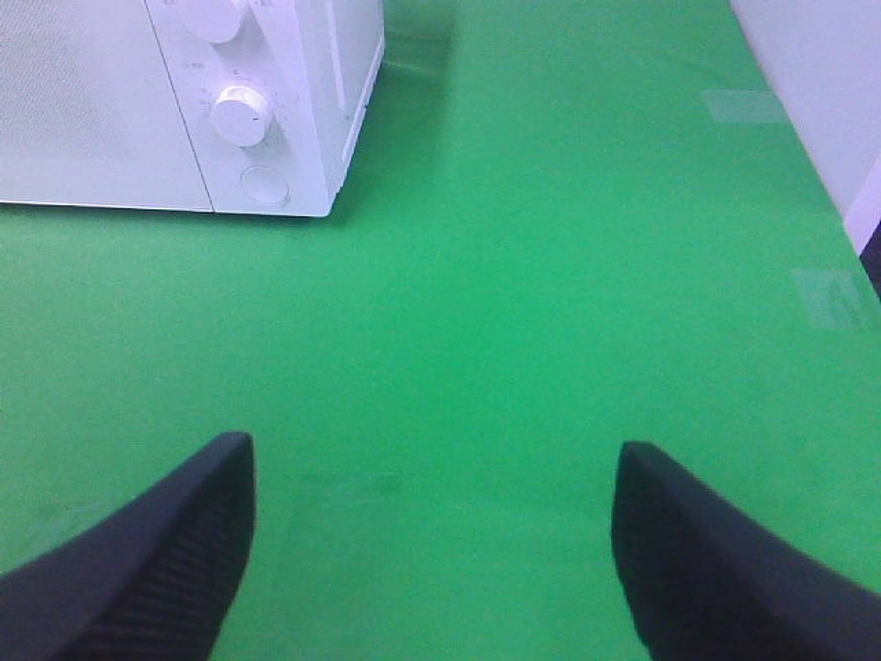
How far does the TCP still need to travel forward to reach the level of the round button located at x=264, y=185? 40.7 centimeters
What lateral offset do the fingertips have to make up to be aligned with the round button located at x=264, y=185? 12.1 centimeters left
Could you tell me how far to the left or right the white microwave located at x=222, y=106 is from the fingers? 13.3 centimeters left
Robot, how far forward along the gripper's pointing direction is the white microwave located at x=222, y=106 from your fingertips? 36.3 centimeters
